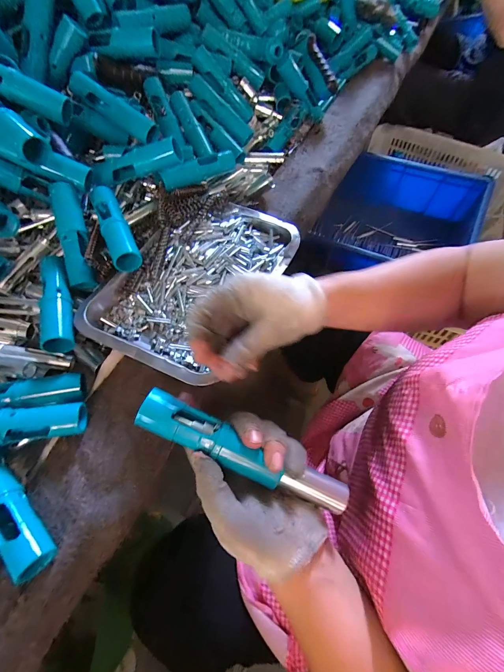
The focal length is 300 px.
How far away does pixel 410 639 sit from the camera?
17.6cm

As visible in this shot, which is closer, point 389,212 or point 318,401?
point 389,212

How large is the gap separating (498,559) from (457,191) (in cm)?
85.0

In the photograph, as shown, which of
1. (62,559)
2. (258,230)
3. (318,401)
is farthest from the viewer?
(318,401)

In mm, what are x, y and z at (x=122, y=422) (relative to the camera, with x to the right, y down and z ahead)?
(-130, 87, 299)

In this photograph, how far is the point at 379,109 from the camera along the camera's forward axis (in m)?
0.646

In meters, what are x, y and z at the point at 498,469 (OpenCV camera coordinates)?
(0.150, 0.081, 0.180)

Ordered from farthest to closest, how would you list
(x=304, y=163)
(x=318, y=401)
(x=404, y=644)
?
(x=318, y=401) → (x=304, y=163) → (x=404, y=644)

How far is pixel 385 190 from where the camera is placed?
78.2 cm

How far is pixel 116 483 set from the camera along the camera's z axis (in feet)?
0.907

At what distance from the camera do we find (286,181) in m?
0.490

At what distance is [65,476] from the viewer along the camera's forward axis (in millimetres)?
273

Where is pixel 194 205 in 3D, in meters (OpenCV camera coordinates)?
(-0.079, -0.178, 0.404)

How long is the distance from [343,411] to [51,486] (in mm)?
408

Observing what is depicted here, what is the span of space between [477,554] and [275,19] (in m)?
0.825

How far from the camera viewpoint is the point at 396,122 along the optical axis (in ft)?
3.686

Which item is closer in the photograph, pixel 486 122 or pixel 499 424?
pixel 499 424

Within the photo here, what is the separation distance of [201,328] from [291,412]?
801 mm

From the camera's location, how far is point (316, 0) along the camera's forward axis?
1.935ft

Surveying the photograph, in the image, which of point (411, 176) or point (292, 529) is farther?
point (411, 176)

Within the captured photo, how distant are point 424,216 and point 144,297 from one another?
81.7 centimetres

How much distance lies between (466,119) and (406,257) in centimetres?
121.6

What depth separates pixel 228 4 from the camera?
0.538 m
